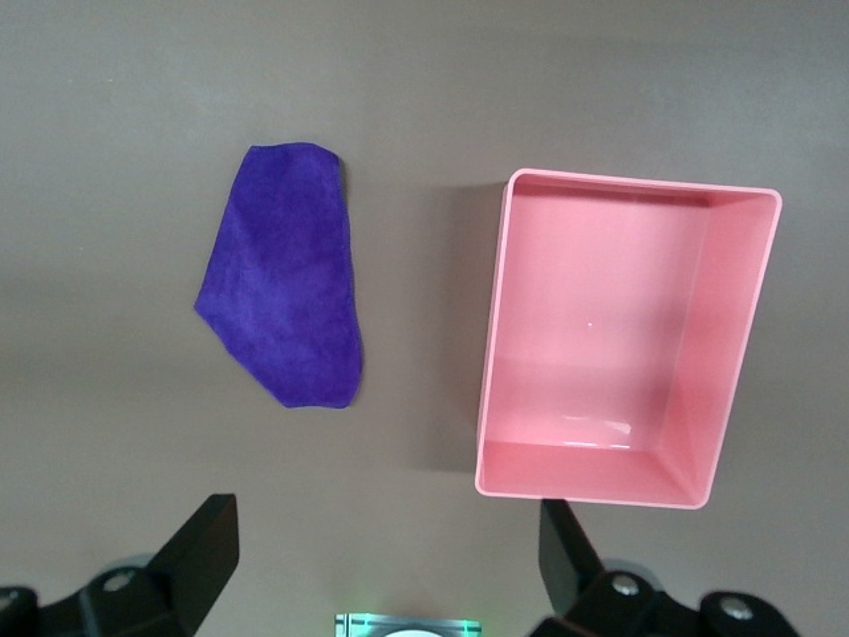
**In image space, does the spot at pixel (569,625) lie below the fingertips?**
yes

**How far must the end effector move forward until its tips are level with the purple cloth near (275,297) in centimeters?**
40.5 centimeters

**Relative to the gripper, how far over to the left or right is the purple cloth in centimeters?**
15.2 centimeters to the left

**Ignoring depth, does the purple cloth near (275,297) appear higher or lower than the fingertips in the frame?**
higher

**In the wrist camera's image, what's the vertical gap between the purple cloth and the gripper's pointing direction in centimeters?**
3.8 centimeters up

